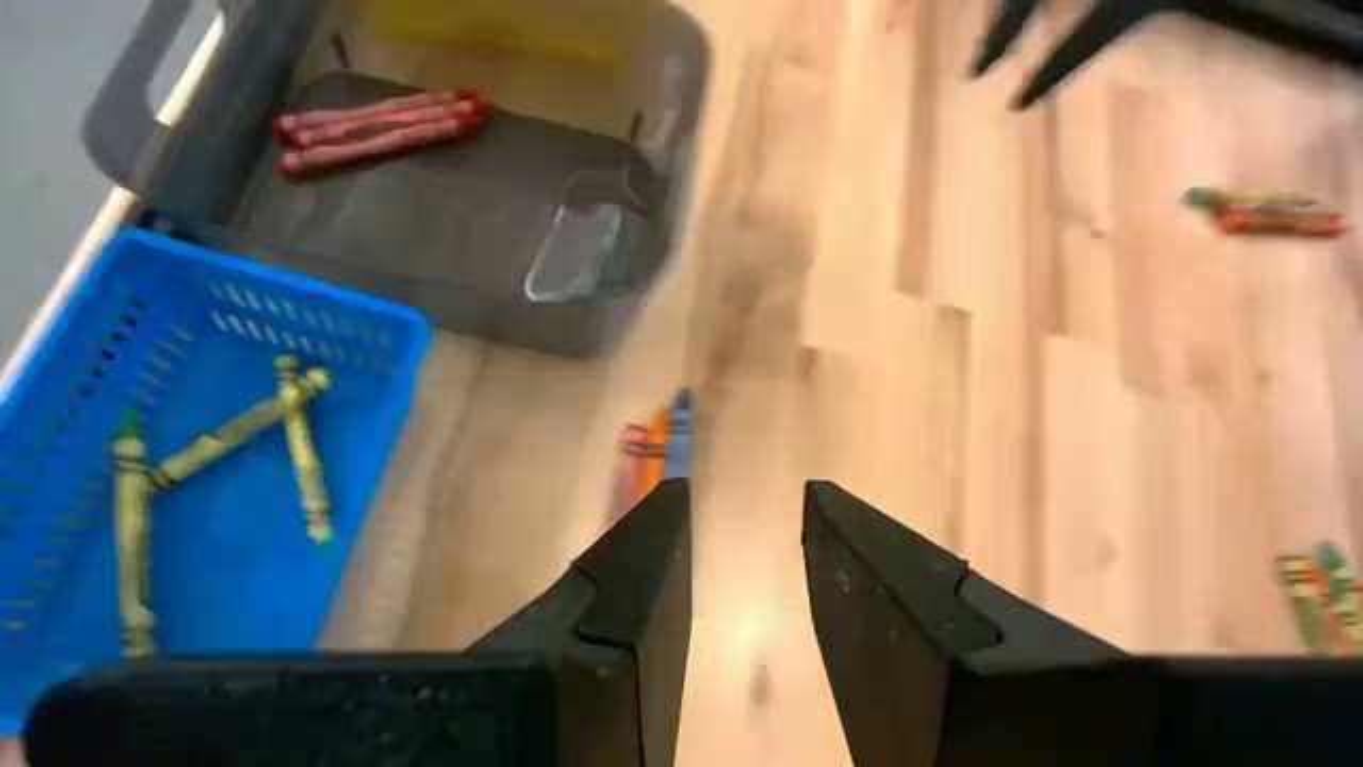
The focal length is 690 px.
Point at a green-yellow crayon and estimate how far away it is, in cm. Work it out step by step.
Pixel: (286, 365)
Edge pixels: (283, 356), (323, 541)
Size in the image = √((323 - 283)² + (541 - 356)²) = 189 px
True size ≈ 7.7 cm
Depth = focal length × true size / size in the image = 690 × 7.7 / 189 = 28.1 cm
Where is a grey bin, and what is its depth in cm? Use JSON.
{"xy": [503, 231], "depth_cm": 32.4}
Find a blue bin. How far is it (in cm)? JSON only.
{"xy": [182, 318], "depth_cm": 26.3}
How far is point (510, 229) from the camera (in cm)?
32.4
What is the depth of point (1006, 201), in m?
0.39
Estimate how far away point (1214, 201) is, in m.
0.42
